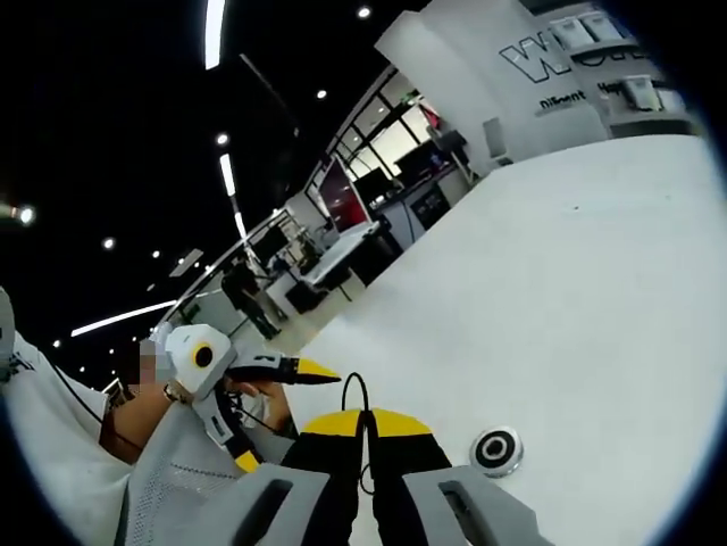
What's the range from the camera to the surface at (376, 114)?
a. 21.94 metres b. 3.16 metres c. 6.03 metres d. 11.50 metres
b
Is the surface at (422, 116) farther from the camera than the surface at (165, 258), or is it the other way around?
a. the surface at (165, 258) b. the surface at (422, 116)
a
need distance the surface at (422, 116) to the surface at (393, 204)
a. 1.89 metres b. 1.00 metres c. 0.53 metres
a
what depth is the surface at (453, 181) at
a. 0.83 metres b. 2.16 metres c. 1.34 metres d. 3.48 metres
b
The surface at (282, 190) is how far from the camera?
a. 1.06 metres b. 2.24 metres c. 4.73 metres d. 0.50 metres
c
